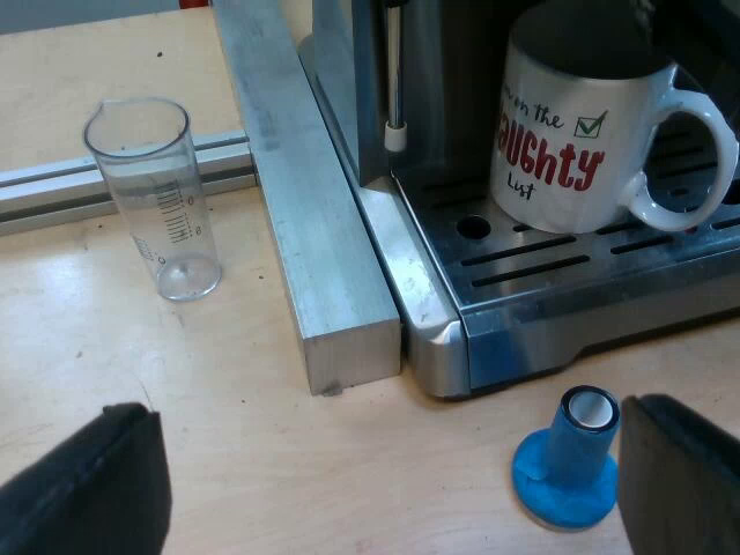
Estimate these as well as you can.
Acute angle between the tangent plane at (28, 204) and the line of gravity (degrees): 5°
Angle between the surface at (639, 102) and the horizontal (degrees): 87°
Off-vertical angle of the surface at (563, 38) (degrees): 83°
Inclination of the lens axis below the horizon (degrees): 48°
